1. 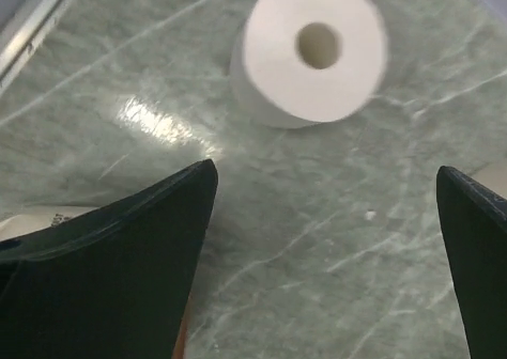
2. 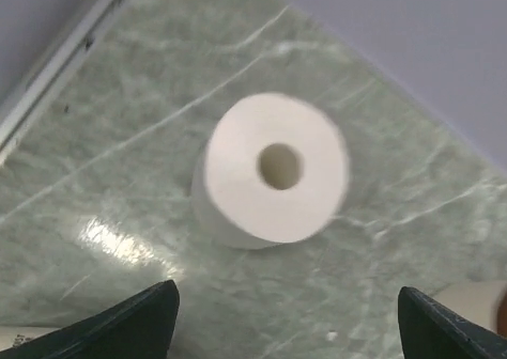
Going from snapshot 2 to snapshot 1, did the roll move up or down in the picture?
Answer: up
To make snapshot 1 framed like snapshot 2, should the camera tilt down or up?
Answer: up
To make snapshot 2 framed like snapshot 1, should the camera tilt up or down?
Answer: down
